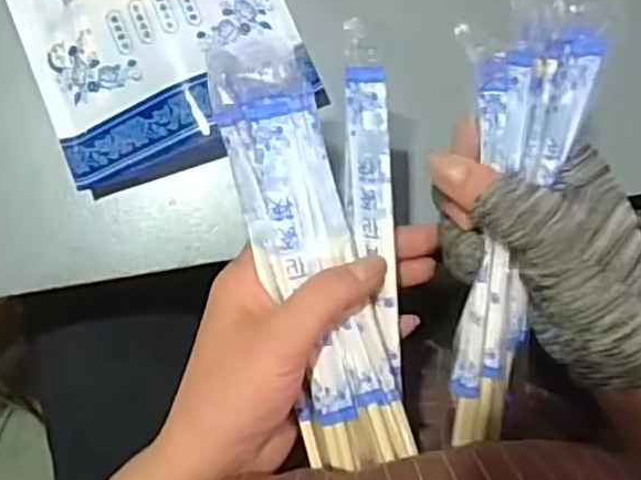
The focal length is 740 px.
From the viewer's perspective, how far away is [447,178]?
30.9 centimetres

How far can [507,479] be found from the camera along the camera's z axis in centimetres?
27.6

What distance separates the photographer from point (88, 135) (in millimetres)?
390

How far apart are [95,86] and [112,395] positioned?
0.707ft

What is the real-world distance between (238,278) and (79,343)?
224 mm

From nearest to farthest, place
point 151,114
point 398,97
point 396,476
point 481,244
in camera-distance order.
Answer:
point 396,476 → point 481,244 → point 151,114 → point 398,97

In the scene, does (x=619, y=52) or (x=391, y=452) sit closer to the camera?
(x=391, y=452)

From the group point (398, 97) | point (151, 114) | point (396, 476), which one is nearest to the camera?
point (396, 476)

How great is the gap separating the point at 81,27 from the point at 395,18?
245mm

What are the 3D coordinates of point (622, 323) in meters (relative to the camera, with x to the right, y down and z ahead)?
(0.121, 0.034, 0.299)

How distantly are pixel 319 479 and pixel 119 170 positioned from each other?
7.78 inches

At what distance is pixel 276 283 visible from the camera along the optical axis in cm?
32.7

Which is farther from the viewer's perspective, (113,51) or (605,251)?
(113,51)

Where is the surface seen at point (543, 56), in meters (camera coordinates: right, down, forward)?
(0.087, -0.072, 0.292)

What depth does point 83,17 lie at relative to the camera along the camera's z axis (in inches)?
15.28

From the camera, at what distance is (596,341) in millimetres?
310

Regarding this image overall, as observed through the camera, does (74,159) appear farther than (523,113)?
Yes

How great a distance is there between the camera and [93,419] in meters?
0.507

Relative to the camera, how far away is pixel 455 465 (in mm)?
289

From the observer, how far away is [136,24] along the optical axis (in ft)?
1.251

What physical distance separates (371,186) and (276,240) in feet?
0.158

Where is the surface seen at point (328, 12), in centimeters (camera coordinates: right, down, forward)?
(0.6, -17.1, 56.0)

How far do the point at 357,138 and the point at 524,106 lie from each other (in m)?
0.070
